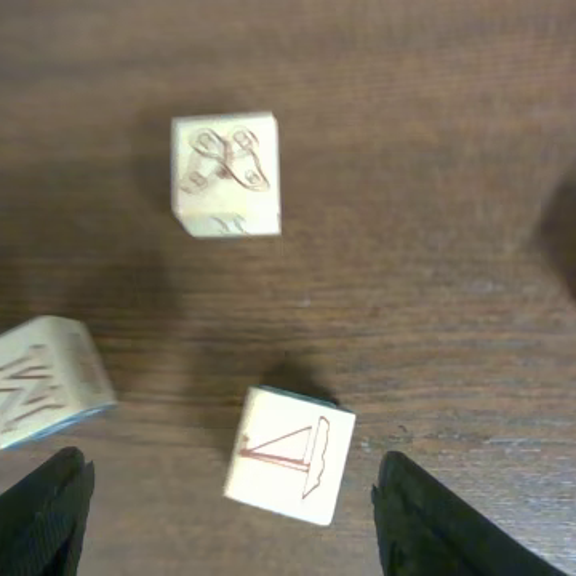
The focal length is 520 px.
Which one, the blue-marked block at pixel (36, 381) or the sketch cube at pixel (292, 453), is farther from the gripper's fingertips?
the blue-marked block
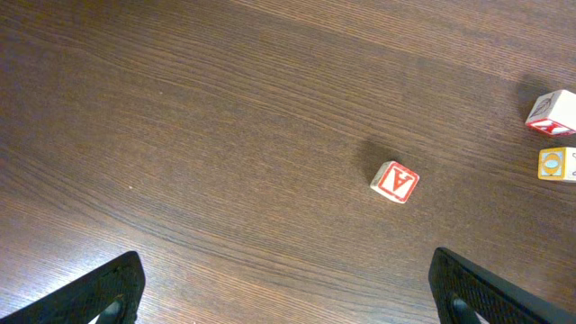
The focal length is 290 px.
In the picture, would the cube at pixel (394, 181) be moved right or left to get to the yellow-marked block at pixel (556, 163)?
right
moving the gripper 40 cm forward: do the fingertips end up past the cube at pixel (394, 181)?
yes
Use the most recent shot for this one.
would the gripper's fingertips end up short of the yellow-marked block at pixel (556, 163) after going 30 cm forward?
no
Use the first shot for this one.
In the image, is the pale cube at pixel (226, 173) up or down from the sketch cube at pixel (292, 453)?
up
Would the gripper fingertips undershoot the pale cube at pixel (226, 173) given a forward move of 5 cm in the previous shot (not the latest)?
yes
